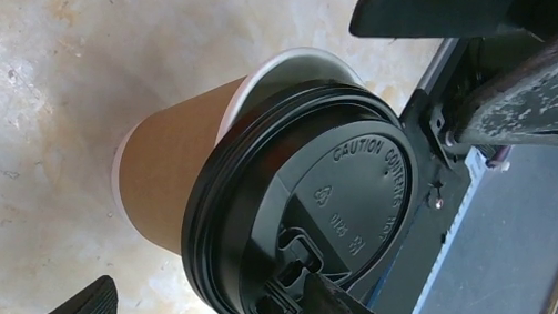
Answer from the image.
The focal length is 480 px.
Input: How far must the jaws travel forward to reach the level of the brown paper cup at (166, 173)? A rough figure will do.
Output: About 4 cm
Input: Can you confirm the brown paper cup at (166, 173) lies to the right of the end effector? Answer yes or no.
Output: No
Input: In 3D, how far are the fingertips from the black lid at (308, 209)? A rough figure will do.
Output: About 4 cm
